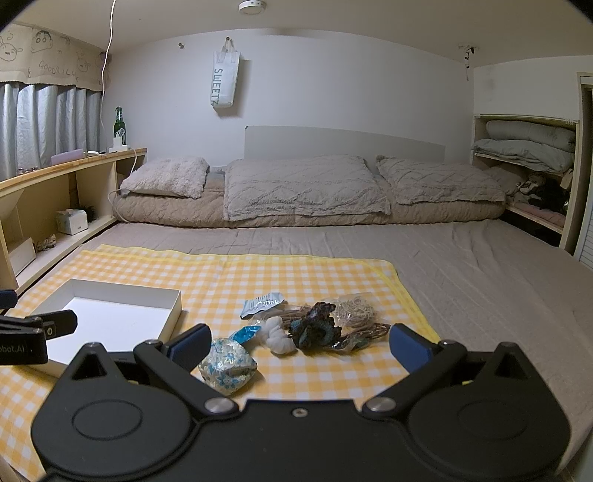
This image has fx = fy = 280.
Q: Camera distance of pixel (518, 107), in feet?
A: 3.2 ft.
Q: Camera distance of the yellow checked cloth at (259, 274), in feet?
A: 2.3 ft.
Q: Camera distance of pixel (227, 91), in feet?
A: 3.6 ft.
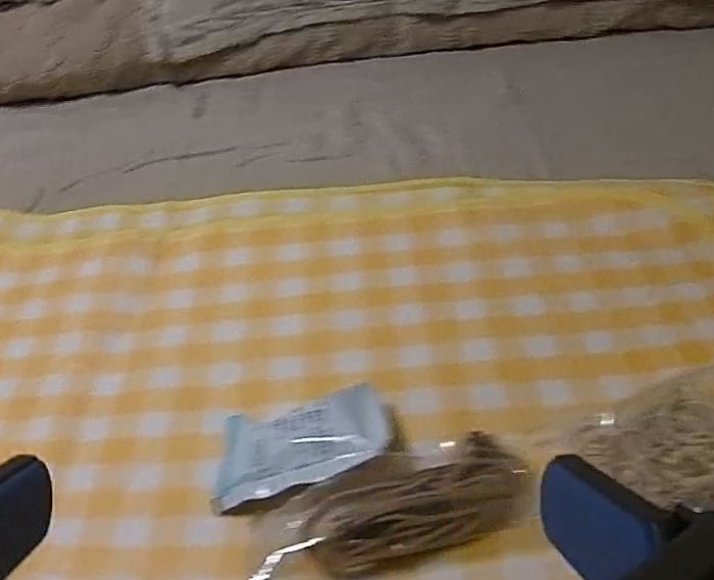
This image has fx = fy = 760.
Q: Camera distance of pixel (409, 320), in feet?
A: 1.6 ft.
Q: Camera distance of pixel (343, 477), in feet?
A: 1.2 ft.
Q: Camera distance of the blue packet at (302, 451), in feet?
A: 1.2 ft.
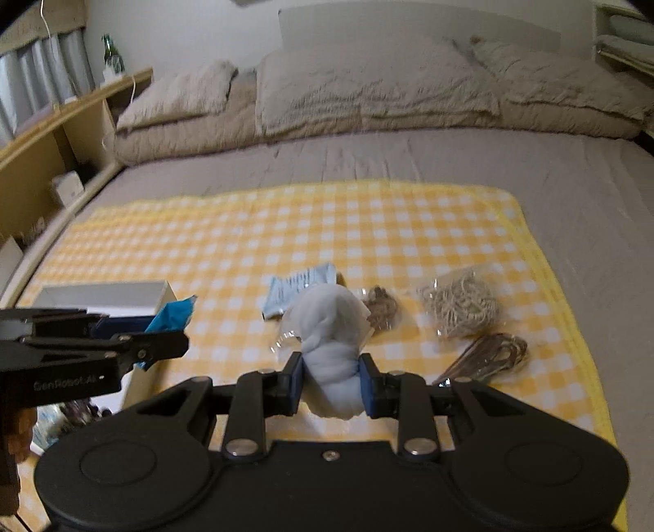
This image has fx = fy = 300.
Q: Camera distance of pixel (432, 217), in feet?
A: 1.5 ft.
Q: Camera distance of pixel (128, 352), in feet?
A: 0.4 ft.
Q: Camera distance of pixel (518, 121), in feet?
A: 2.3 ft.
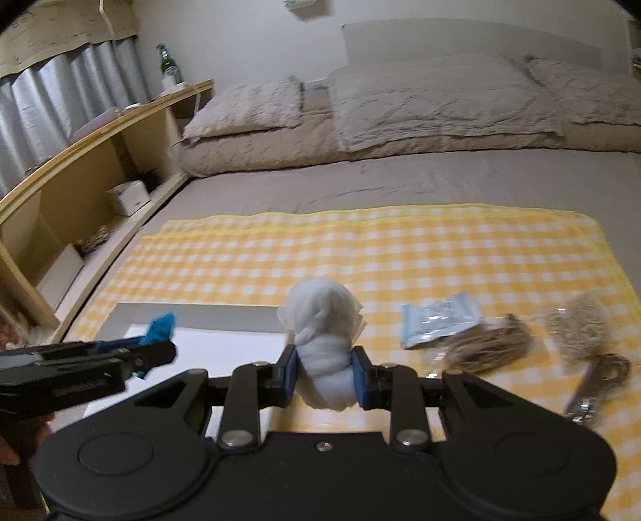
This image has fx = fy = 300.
Q: Camera distance of the tray at (224, 341), in feet?
A: 1.3 ft.
Q: Camera distance of the pale blue flat packet at (438, 319), in feet?
A: 1.1 ft.
Q: Camera distance of the duvet at (400, 108), in feet?
A: 2.3 ft.
